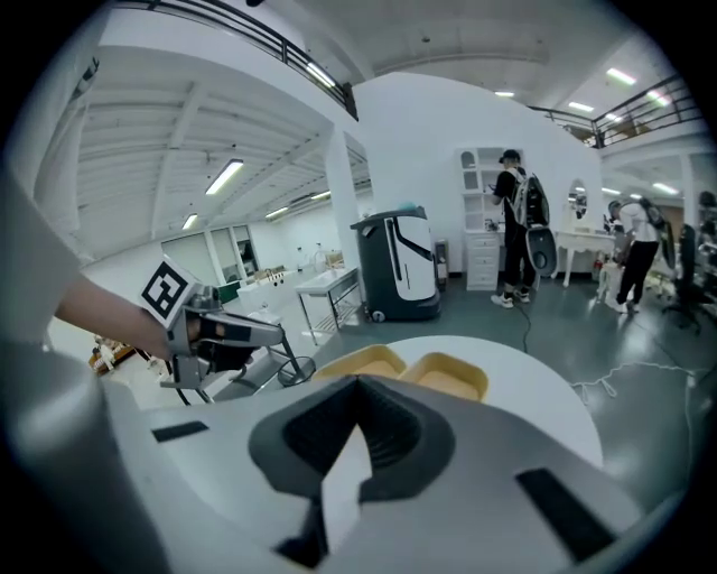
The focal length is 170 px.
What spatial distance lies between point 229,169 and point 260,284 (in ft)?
7.388

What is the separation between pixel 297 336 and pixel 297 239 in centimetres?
470.7

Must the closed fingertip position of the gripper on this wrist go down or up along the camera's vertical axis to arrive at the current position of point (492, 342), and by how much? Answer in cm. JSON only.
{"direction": "down", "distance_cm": 7.2}

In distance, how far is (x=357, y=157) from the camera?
9.285ft

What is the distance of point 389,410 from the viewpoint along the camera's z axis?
0.082 metres

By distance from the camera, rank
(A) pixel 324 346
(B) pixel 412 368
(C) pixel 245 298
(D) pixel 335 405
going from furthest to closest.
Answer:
1. (C) pixel 245 298
2. (A) pixel 324 346
3. (B) pixel 412 368
4. (D) pixel 335 405

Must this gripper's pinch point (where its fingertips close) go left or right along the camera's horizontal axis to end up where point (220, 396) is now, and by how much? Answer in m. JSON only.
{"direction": "left", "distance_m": 0.970}

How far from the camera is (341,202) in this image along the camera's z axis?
6.293 ft

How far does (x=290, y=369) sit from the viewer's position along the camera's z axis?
52.20 inches

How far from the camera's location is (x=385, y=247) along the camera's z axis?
146.6 centimetres

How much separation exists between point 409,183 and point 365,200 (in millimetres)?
2581

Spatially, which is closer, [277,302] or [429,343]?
[429,343]

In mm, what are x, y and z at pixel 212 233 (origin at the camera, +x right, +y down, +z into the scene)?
(-5005, -1907, 4499)

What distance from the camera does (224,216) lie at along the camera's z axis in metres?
4.356

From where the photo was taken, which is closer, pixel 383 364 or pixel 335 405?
pixel 335 405

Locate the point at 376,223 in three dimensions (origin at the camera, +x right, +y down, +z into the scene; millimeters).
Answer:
(147, -581, 1419)

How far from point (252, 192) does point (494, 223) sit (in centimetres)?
491.5

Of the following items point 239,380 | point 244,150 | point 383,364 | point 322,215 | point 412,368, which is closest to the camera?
point 412,368

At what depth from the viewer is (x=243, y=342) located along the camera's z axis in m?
0.184

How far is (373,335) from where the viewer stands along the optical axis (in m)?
1.578

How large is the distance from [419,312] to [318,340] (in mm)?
1136

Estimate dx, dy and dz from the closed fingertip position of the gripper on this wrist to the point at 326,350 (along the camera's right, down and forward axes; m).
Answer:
(-0.307, 0.512, 1.410)

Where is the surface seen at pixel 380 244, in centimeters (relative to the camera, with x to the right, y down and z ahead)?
(18.1, -40.3, 147.8)

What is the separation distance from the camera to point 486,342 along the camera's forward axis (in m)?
0.340

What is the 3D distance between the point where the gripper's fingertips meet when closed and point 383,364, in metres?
0.275

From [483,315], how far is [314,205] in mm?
5301
